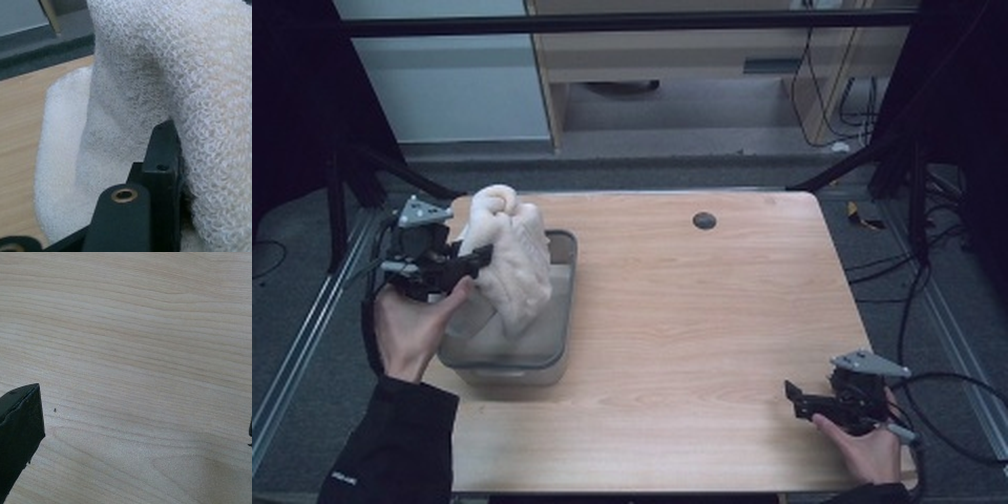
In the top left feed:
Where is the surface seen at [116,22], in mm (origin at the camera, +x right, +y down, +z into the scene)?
(-2, -32, 99)

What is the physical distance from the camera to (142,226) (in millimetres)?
63

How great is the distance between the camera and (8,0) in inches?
55.05

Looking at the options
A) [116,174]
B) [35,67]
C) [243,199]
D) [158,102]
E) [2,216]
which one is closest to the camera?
[243,199]

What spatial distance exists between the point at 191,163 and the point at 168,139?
0.011 meters

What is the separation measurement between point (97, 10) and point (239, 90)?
0.054 metres

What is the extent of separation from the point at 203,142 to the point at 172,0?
1.69 inches

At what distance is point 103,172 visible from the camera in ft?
0.466

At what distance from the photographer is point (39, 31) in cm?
152.8

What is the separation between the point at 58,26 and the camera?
4.997 feet

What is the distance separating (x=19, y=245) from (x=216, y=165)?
48 mm

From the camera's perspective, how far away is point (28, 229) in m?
0.371

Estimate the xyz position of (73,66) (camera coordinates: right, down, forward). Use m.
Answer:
(-0.078, -0.093, 0.509)

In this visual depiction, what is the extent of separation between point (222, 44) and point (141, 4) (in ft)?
0.093

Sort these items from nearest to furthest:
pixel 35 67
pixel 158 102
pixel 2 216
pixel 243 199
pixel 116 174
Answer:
pixel 243 199, pixel 158 102, pixel 116 174, pixel 2 216, pixel 35 67

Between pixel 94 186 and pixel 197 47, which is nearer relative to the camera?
pixel 197 47

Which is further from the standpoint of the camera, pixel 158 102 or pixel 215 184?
pixel 158 102

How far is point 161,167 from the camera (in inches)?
3.12

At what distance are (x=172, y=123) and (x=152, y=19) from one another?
0.109 ft

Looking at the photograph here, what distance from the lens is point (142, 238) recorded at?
59mm

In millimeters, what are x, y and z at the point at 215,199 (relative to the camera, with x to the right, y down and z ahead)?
(23, 19, 79)

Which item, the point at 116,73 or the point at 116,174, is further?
the point at 116,174

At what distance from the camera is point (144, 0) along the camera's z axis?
0.097 m
